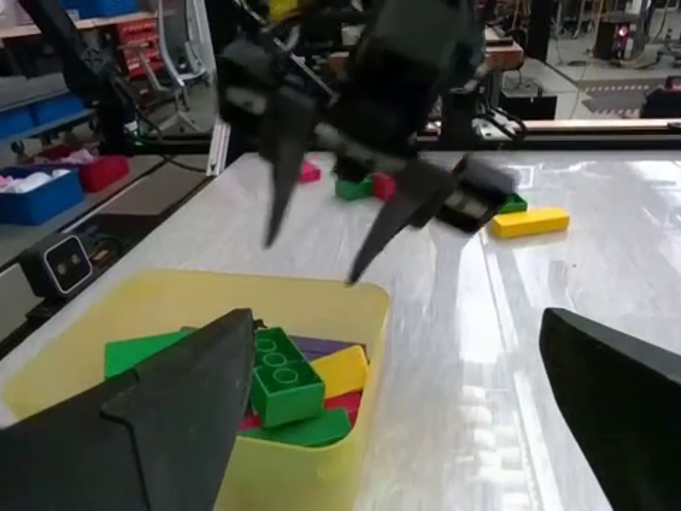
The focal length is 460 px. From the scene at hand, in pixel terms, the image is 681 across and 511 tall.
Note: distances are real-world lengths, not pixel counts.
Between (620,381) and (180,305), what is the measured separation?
30.8 cm

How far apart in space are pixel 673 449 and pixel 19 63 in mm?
3810

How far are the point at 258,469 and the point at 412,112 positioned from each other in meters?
0.198

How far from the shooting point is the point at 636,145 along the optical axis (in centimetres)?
69.1

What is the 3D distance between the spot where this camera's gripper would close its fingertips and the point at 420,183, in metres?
0.165

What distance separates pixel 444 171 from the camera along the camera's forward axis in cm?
26.1

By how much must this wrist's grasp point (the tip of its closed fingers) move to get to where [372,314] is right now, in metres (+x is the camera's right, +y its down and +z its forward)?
(0.008, 0.019, 0.188)

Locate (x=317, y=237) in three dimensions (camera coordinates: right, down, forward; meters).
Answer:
(-0.026, -0.019, 0.513)

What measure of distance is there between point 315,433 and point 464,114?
0.597m

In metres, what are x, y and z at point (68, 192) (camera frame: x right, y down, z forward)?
(-1.566, -0.364, 2.699)

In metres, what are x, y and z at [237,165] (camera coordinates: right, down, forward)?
(-0.165, -0.145, 0.752)

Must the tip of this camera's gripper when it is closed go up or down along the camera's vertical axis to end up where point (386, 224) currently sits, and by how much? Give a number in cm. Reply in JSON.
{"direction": "up", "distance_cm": 3.6}

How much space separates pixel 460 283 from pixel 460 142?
37.4cm

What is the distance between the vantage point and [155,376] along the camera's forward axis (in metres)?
0.073

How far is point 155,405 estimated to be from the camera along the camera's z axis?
6.6 centimetres

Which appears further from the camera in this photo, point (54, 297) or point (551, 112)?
point (551, 112)

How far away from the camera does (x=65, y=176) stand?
8.814ft

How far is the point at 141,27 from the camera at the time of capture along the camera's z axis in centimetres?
348.5

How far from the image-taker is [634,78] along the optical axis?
3813mm

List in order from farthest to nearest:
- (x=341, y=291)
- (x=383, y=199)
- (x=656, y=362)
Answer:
(x=383, y=199), (x=341, y=291), (x=656, y=362)

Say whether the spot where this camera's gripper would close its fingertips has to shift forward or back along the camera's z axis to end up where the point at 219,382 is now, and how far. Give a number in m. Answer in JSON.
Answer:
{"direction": "back", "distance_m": 0.022}

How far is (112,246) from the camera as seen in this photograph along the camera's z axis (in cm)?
50.8

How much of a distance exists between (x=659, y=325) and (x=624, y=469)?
33.5 cm

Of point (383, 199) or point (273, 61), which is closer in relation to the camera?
point (273, 61)

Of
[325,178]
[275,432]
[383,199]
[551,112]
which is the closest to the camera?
[275,432]

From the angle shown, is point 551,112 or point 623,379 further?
point 551,112

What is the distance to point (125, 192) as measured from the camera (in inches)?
113.33
